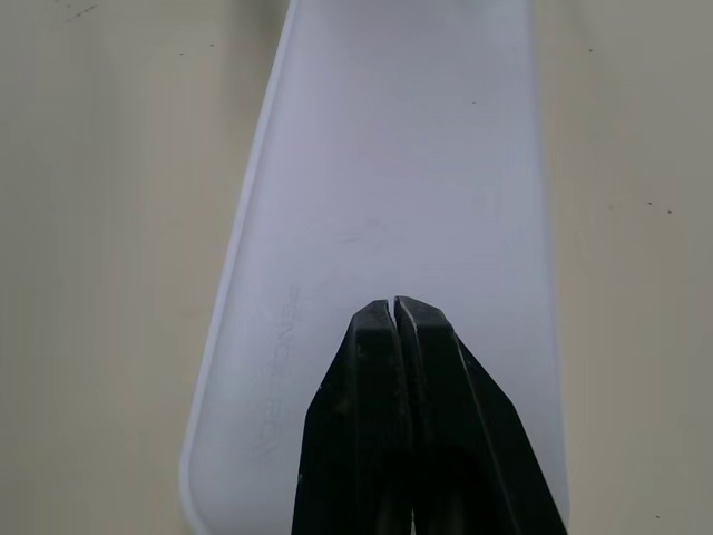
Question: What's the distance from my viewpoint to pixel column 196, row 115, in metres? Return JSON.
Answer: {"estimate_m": 0.152}

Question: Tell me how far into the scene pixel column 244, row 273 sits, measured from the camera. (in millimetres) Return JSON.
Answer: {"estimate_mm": 117}

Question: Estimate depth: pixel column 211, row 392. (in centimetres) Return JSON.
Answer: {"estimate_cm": 10.5}

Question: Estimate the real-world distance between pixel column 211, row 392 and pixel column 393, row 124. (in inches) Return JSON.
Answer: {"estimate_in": 3.5}

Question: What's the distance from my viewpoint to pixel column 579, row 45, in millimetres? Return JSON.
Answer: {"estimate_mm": 167}

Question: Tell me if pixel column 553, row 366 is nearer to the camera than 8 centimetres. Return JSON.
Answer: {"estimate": false}

